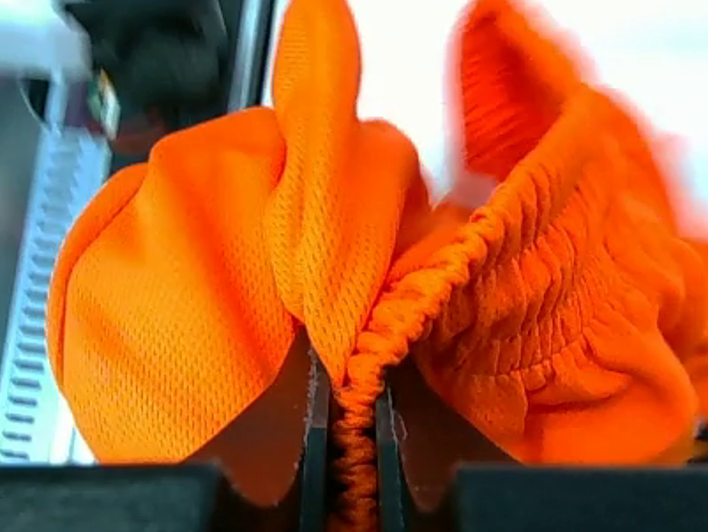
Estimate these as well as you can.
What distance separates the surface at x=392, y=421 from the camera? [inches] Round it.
Roughly 4 inches.

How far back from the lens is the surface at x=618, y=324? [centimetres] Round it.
Roughly 17 centimetres.

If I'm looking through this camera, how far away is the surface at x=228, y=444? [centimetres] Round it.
Roughly 8 centimetres.

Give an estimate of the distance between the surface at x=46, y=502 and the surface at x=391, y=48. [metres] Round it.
Roughly 0.43 metres.

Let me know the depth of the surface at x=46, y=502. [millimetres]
Roughly 33 millimetres.

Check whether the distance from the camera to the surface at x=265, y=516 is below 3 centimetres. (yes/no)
No.

